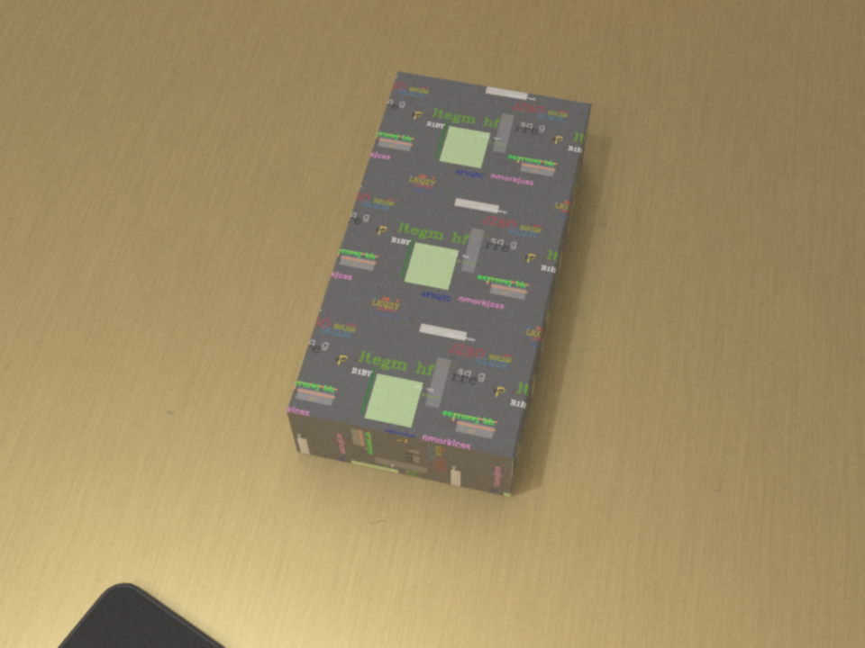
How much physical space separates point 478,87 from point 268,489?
20.0cm

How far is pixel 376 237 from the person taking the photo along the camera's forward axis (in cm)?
51.1

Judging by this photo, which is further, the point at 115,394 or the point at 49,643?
the point at 115,394

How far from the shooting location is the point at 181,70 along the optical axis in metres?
0.610

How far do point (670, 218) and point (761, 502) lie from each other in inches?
5.51

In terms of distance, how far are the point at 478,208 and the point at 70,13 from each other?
25.8 cm

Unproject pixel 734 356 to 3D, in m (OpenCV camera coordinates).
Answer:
(0.128, 0.014, 0.524)

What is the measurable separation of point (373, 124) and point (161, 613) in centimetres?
25.1

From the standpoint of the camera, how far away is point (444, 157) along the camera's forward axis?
53.1cm

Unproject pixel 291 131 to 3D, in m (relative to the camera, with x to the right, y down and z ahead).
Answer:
(-0.067, -0.092, 0.589)

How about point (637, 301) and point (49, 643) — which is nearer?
point (49, 643)

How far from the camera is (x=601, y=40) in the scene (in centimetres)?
61.5

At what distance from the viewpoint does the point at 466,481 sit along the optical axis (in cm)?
48.9

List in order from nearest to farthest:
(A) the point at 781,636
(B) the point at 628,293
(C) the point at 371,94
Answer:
(A) the point at 781,636
(B) the point at 628,293
(C) the point at 371,94

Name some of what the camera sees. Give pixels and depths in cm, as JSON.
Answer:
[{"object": "box", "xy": [443, 284], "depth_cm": 49.8}]

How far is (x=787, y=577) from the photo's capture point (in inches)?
18.70

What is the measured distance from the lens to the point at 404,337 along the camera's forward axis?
0.486m

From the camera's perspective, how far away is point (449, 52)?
2.011ft
